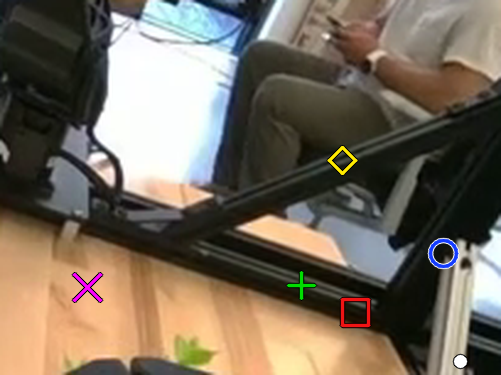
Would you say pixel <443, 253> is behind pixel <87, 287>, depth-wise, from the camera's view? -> Yes.
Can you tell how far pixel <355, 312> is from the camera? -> About 29.5 inches.
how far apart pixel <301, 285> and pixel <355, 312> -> About 2.3 inches.
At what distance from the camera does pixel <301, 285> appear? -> About 28.7 inches.
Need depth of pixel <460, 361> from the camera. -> About 27.4 inches.
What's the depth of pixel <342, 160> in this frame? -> About 26.9 inches.
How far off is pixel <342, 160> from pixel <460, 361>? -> About 7.5 inches.
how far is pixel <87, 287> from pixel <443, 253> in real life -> About 12.4 inches.
